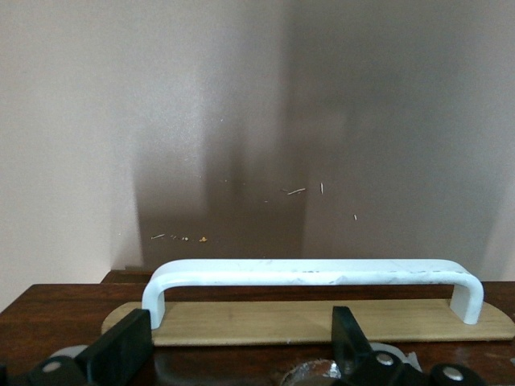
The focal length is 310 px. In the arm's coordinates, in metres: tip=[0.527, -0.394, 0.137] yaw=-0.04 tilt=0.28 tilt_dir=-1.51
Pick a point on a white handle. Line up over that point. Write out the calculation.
White handle: pixel (195, 273)
Spot straight below the gripper: (240, 314)
Gap right in the image: about -0.019 m
Gap up in the image: about 0.029 m
Image right, in the arm's axes = (cos(yaw), sin(yaw)) = (cos(-0.04), sin(-0.04)) = (0.999, -0.040)
Image up, in the arm's axes = (-sin(yaw), cos(yaw)) = (0.040, 0.999)
Move = gap right * image right + gap up * image up = -0.019 * (0.999, -0.040) + 0.029 * (0.040, 0.999) = (-0.018, 0.030) m
Goal = tip + move = (0.527, -0.394) + (-0.018, 0.030) = (0.509, -0.364) m
Distance to move = sqrt((-0.018)^2 + 0.030^2) = 0.035 m
Already lined up (within 0.02 m)? 0.035 >= 0.02, so no
